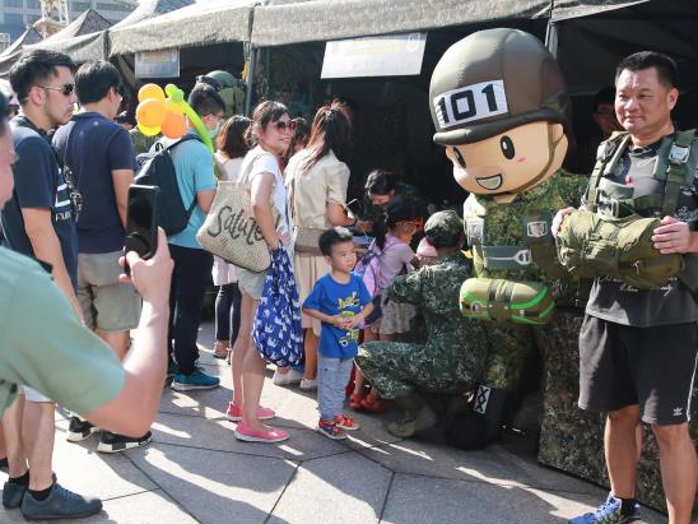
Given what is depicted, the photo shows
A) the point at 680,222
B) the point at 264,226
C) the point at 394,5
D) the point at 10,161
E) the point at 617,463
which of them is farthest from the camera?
the point at 394,5

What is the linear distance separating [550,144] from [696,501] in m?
1.78

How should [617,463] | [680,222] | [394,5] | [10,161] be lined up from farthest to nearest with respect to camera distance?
1. [394,5]
2. [617,463]
3. [680,222]
4. [10,161]

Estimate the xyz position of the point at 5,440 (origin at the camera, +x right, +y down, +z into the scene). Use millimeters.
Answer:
(-1663, 863, 3794)

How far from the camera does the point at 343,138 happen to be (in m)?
5.29

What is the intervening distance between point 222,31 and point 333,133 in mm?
2511

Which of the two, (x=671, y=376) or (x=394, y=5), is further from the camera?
(x=394, y=5)

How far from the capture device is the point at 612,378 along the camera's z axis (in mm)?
3388

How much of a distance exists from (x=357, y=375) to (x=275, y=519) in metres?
1.77

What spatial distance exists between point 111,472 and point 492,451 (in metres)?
2.11

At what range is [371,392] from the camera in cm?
528

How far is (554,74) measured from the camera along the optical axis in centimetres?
407

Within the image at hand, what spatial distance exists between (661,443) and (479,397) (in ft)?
4.86

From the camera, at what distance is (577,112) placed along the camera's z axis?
7216 mm

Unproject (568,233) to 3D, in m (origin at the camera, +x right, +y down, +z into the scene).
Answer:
(0.89, -0.11, 3.34)

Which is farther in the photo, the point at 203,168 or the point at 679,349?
the point at 203,168

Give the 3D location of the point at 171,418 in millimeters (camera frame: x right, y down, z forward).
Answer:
(-1099, 967, 4903)

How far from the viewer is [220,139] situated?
560 cm

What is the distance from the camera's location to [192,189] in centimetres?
477

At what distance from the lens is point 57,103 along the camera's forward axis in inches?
138

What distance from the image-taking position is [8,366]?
1304 millimetres

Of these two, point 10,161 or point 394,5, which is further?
point 394,5

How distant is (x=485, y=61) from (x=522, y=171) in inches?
22.1
